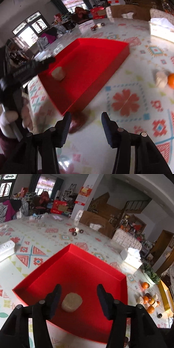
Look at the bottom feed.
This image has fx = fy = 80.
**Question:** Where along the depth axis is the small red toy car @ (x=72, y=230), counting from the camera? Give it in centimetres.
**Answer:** 46

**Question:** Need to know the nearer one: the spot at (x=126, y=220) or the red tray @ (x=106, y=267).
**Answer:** red tray @ (x=106, y=267)

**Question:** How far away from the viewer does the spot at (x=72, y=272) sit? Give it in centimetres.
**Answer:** 23

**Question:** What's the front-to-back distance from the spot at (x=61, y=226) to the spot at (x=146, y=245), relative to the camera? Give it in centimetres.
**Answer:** 274

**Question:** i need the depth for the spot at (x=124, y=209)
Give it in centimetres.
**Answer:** 310

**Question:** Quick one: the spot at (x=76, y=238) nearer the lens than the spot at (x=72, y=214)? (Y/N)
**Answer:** Y

